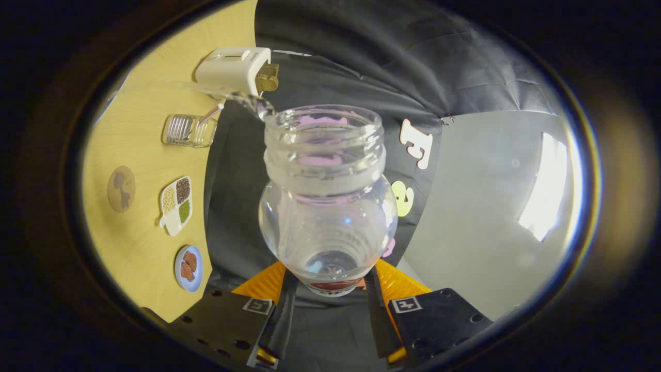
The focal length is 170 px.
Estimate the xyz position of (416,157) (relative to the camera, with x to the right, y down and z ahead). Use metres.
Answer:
(0.546, -0.264, 1.009)

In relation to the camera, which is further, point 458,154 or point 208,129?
point 458,154

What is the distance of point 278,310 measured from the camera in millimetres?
63

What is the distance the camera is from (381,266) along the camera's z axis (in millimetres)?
112

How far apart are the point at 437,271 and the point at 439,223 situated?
0.47 metres

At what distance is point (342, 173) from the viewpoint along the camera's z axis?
0.06 m

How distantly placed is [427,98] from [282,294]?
1.28 metres

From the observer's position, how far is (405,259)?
1412 mm

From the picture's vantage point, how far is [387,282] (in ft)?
0.30

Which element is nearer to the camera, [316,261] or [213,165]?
[316,261]

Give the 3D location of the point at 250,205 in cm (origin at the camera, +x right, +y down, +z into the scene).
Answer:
(-37.3, 6.8, 69.2)

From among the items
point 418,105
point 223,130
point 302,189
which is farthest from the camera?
point 418,105

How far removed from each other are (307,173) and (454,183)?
139.9 cm

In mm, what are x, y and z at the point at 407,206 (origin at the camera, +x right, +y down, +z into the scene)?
(480, 103, 1030)

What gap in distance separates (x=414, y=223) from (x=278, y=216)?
47.35 inches

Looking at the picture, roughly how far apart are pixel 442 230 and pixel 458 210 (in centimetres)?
22.9

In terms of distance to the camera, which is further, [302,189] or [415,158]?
[415,158]

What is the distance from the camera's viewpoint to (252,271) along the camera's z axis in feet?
2.35

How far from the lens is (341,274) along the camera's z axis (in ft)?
0.25

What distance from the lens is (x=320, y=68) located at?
692mm

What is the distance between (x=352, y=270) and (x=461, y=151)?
4.721 feet

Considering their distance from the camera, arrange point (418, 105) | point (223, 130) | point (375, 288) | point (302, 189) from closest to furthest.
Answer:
point (302, 189) < point (375, 288) < point (223, 130) < point (418, 105)

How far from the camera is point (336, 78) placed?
736mm
